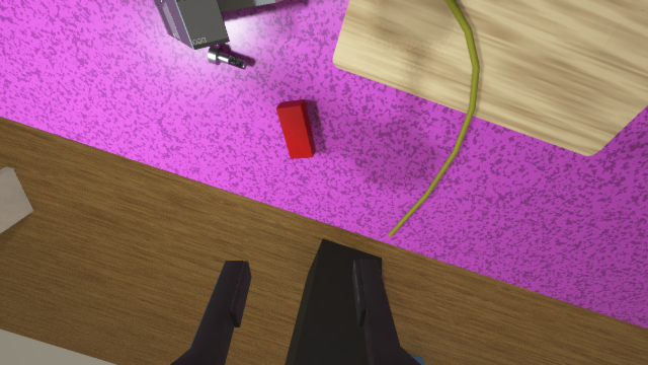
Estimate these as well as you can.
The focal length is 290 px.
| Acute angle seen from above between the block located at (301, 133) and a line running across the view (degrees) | 80° |
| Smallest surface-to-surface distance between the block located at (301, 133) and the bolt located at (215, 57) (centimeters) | 5.0cm |
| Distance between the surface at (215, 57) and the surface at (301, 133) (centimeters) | 11.8cm |
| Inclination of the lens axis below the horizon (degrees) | 53° |
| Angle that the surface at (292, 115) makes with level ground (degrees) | 0° |
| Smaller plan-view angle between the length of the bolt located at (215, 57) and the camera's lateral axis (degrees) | 16° |
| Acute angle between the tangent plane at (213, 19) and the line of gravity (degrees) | 51° |
